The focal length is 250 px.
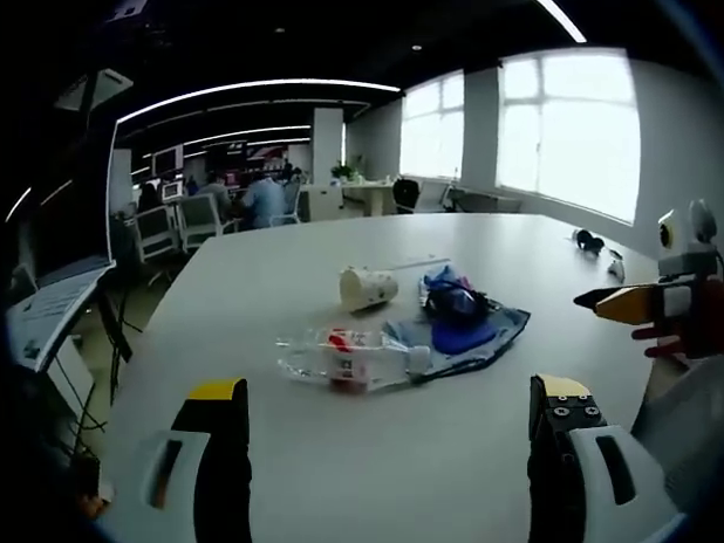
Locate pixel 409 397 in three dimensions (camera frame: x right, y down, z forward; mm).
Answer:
(51, 140, 247)

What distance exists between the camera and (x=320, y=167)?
5.227m

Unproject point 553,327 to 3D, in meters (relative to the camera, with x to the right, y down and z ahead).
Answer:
(0.336, 0.098, 0.334)

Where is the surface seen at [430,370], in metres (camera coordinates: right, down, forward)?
(0.080, 0.118, 0.271)

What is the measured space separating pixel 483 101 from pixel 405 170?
7.204ft

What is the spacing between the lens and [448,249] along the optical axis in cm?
71.0

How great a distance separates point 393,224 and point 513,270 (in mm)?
566

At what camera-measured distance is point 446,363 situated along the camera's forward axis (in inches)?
11.01

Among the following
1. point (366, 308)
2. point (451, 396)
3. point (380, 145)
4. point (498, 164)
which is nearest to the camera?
point (451, 396)

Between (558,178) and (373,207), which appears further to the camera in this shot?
(373,207)

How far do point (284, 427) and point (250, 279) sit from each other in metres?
0.398

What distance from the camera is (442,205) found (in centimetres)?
272.5

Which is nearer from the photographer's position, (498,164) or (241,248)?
(241,248)

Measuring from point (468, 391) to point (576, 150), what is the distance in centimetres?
268.7

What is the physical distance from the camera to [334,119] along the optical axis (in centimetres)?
501.2

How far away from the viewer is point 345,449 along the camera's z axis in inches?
7.41

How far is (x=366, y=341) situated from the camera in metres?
0.259

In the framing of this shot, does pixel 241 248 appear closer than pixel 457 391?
No

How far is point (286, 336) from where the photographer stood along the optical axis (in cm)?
35.1

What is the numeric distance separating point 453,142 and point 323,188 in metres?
2.042

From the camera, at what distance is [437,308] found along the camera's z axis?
362 millimetres

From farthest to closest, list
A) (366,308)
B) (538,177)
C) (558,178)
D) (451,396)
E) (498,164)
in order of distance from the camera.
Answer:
(498,164)
(538,177)
(558,178)
(366,308)
(451,396)

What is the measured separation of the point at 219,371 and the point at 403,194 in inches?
101.29
